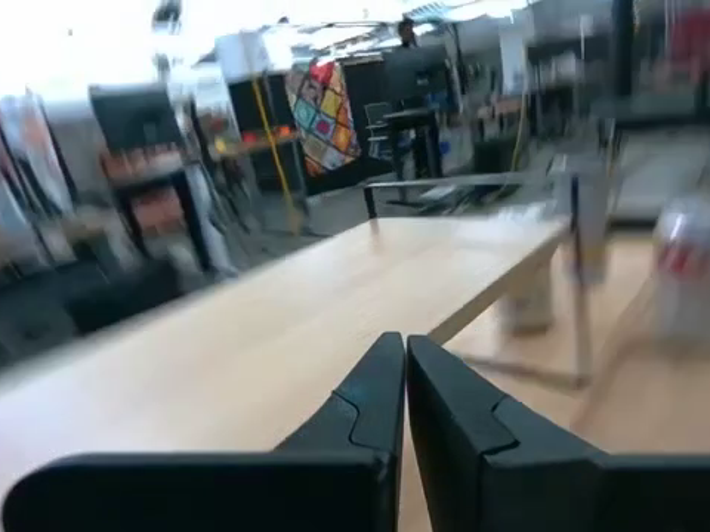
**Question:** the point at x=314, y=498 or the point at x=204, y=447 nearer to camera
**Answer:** the point at x=314, y=498

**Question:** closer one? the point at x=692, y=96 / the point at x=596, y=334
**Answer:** the point at x=596, y=334

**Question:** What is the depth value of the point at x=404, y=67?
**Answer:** 418.9 cm

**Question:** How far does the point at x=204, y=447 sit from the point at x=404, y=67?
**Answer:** 442.8 cm

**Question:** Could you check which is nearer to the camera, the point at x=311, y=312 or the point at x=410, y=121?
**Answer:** the point at x=311, y=312

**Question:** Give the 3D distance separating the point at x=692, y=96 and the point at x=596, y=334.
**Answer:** 79.1 cm

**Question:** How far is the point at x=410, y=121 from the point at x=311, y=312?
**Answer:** 432.1 cm

